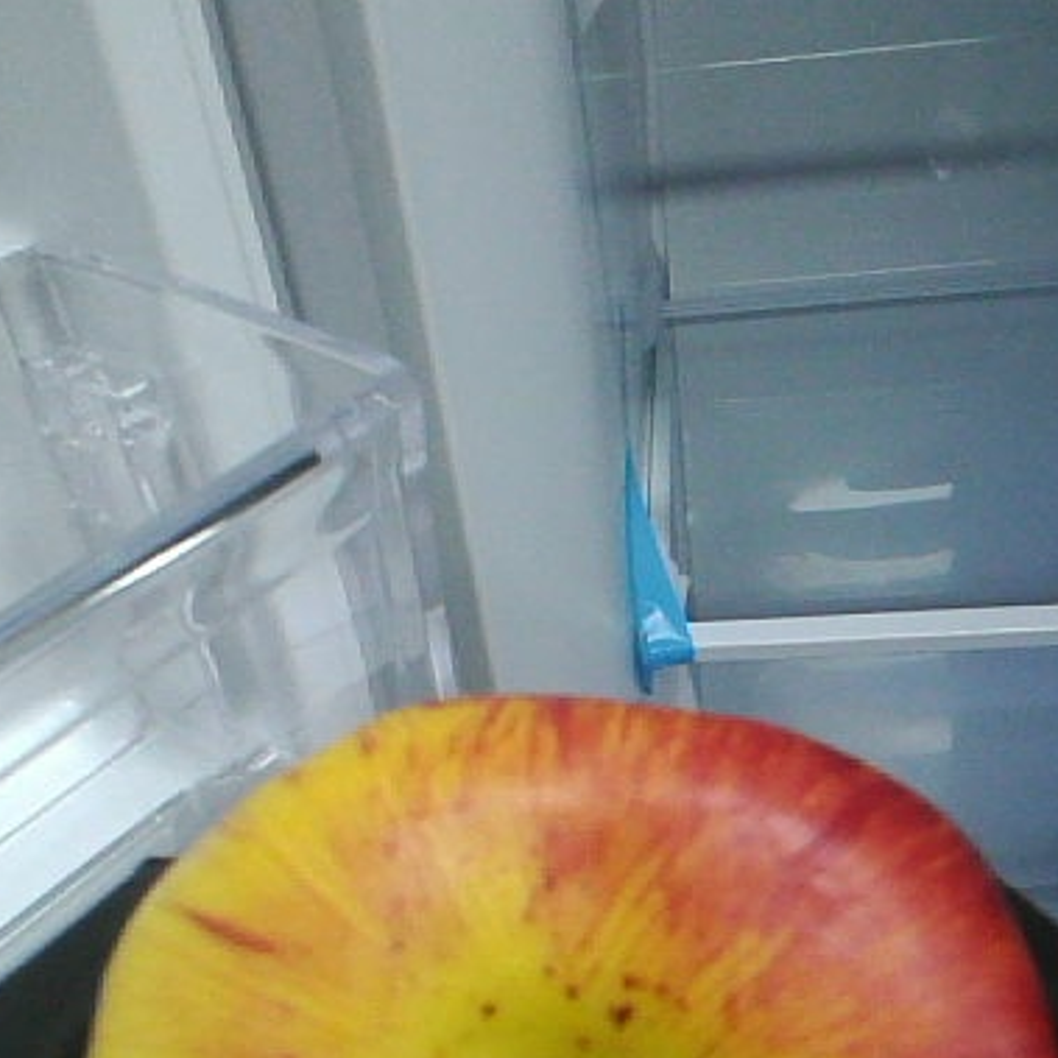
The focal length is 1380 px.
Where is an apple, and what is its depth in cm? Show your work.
Location: (582, 1028)
Endpoints: (96, 1016), (1045, 1016)
Size in the image = 1045 - 96 = 949 px
True size: about 5.8 cm
Depth = focal length * true size / size in the image = 1380 * 5.8 / 949 = 8.4 cm
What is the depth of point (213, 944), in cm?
8.4
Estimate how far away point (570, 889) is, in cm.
8.5
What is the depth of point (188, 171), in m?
0.25
